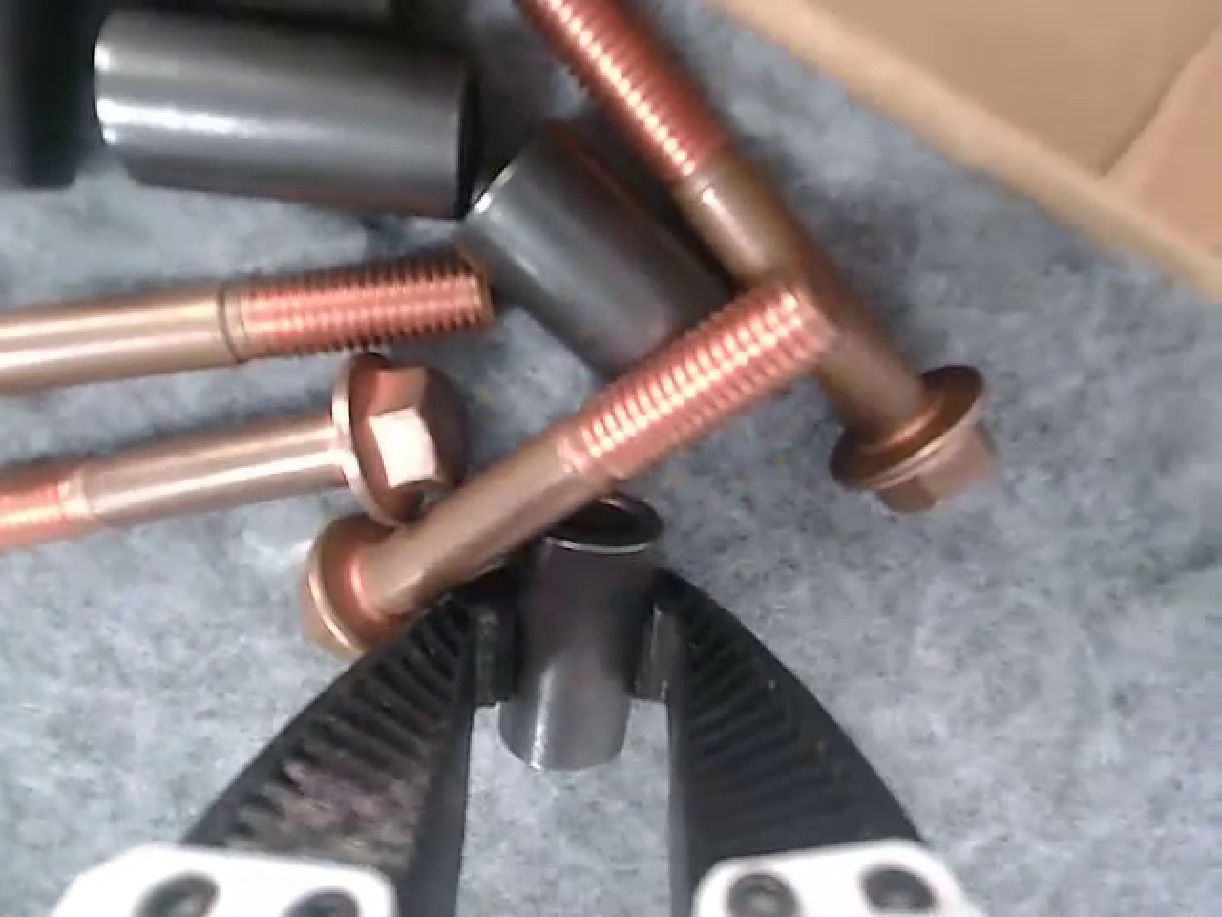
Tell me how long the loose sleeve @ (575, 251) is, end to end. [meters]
0.026
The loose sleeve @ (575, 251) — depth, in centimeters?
9.6
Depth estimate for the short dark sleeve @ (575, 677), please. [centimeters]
11.4
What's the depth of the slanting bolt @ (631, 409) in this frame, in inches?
3.8
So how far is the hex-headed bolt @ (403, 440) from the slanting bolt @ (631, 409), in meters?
0.030
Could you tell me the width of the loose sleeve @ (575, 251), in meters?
0.018
